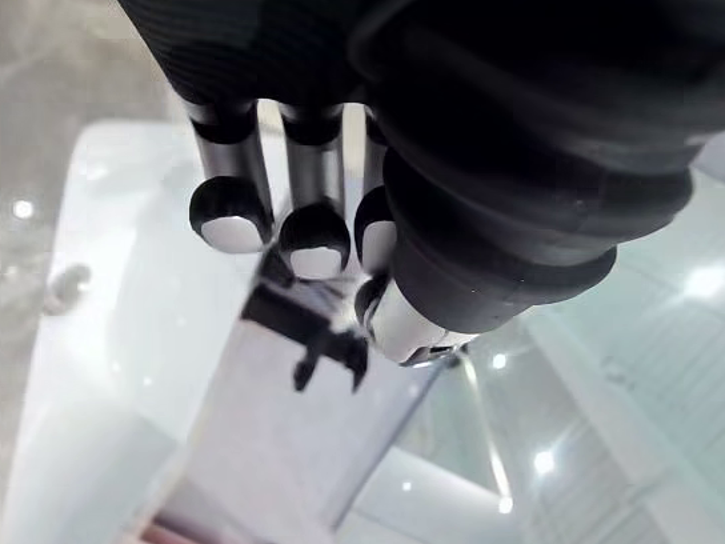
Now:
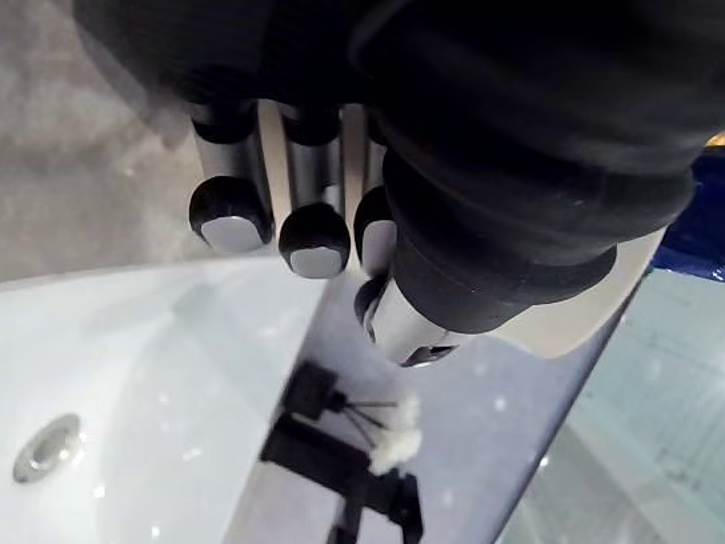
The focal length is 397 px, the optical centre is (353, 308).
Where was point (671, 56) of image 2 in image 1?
on the gripper
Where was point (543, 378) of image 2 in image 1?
hidden
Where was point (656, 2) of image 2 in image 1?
on the gripper
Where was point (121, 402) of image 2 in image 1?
[124, 255]
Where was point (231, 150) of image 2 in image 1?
on the gripper
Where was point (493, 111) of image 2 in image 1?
on the gripper
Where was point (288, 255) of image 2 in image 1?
on the gripper
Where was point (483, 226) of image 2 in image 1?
on the gripper
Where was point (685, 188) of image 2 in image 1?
on the gripper
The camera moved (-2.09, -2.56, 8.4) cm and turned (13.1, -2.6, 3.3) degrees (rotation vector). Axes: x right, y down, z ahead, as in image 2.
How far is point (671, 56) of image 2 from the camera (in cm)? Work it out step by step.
Match in image 1: it moves with the camera, so can't triangulate
Estimated depth ≈ 4.3 cm
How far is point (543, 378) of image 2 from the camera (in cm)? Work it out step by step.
Match in image 1: hidden, so can't triangulate
Estimated depth ≈ 44.1 cm
